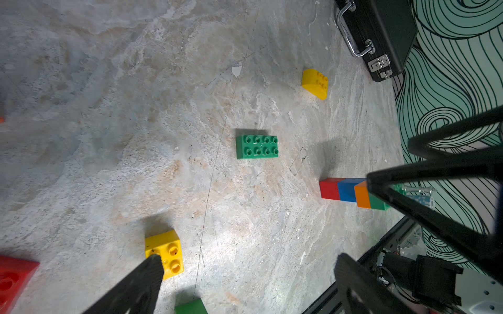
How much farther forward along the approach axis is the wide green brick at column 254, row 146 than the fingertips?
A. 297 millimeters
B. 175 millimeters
B
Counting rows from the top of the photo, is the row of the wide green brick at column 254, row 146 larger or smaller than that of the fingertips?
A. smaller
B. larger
A
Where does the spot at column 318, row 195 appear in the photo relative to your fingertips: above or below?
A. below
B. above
B
